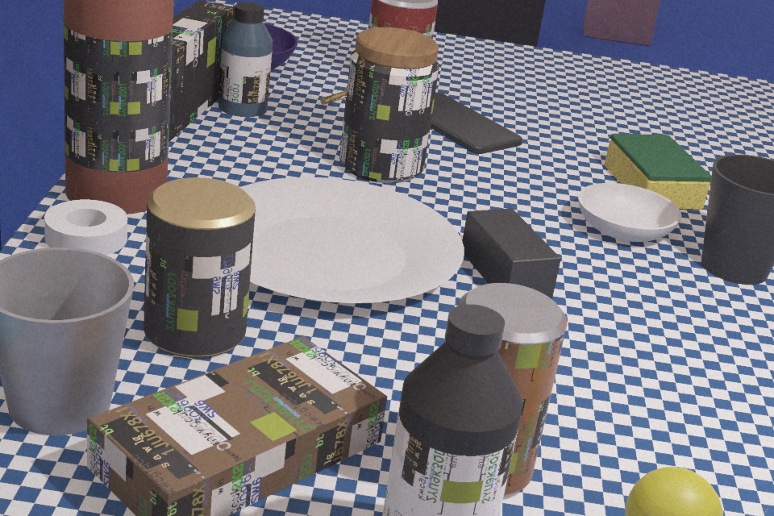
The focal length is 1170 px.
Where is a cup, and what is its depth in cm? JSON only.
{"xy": [740, 219], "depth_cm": 99.8}
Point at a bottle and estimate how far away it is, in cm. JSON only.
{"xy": [245, 63], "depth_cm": 120.1}
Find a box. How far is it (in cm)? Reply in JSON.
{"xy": [235, 433], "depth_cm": 69.8}
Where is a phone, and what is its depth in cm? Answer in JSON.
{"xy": [470, 127], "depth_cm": 125.8}
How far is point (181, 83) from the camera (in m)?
1.15
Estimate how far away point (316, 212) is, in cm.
104.1
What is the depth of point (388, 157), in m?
1.11
